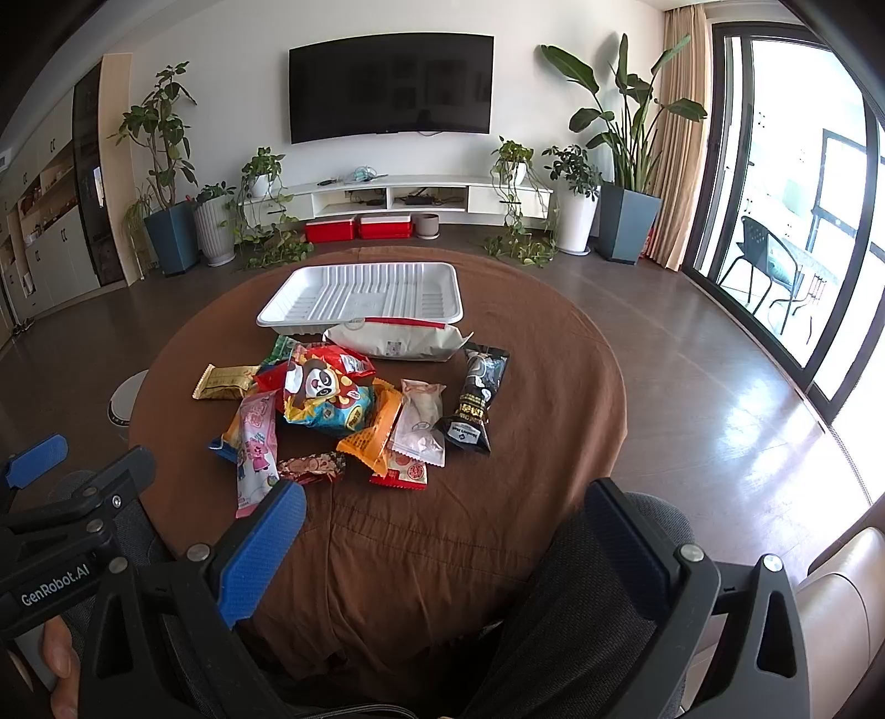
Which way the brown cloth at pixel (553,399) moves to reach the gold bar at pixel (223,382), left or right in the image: left.
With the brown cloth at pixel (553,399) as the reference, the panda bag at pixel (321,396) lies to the left in the picture.
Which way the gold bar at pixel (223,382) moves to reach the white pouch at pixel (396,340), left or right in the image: right.
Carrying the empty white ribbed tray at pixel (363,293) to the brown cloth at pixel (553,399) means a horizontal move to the right in the frame.
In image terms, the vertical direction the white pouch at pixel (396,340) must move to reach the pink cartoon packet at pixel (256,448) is down.
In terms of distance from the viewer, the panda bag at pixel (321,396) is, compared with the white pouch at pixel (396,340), closer.
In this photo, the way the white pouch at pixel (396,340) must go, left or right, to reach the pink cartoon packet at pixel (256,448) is left.
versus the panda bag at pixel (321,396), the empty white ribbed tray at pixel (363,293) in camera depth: farther
